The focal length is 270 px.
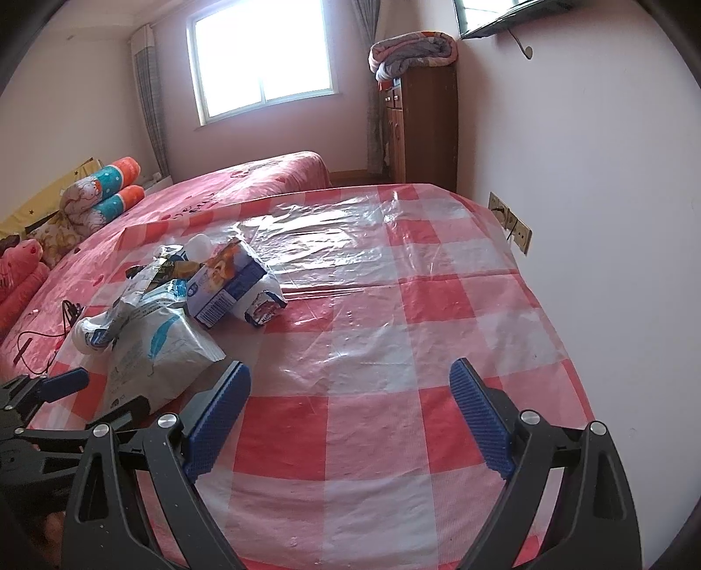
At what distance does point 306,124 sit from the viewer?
2130mm

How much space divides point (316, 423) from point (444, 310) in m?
0.129

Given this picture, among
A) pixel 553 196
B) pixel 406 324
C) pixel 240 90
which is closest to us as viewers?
pixel 406 324

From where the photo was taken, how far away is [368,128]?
2.107 metres

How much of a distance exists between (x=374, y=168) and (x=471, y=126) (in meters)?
1.387

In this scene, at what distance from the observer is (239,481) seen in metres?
0.119

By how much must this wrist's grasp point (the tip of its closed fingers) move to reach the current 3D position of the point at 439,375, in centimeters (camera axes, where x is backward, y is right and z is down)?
(-3.5, 5.6, 1.9)

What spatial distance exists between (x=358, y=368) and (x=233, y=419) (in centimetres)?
10.0

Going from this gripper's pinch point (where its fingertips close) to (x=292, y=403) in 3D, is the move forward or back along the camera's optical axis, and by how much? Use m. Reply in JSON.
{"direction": "forward", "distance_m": 0.030}

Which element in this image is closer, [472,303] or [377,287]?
[472,303]

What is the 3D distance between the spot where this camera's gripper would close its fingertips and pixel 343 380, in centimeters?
4.7

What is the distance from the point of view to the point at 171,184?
2.183m

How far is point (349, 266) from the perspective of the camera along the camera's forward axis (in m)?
0.264

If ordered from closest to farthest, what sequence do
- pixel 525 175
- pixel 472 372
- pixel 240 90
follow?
pixel 472 372
pixel 525 175
pixel 240 90

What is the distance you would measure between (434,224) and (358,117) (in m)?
2.309

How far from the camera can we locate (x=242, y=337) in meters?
0.206

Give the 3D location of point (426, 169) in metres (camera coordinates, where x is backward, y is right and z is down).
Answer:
(-1.364, 0.410, -0.675)

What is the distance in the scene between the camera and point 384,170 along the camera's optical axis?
2297 millimetres

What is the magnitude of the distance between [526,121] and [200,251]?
927mm

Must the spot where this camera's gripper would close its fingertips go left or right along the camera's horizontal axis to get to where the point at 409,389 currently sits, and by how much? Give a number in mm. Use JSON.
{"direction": "right", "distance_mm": 34}

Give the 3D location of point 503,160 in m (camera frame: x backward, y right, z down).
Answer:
(-0.815, 0.563, -0.486)

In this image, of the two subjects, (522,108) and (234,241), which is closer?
(234,241)

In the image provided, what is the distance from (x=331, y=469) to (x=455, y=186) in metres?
1.594

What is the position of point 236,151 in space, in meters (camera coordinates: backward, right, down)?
(-2.249, -1.160, -1.385)

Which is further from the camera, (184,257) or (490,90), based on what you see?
(490,90)

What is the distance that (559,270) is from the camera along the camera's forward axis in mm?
589

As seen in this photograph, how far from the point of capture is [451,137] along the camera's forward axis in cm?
122.8
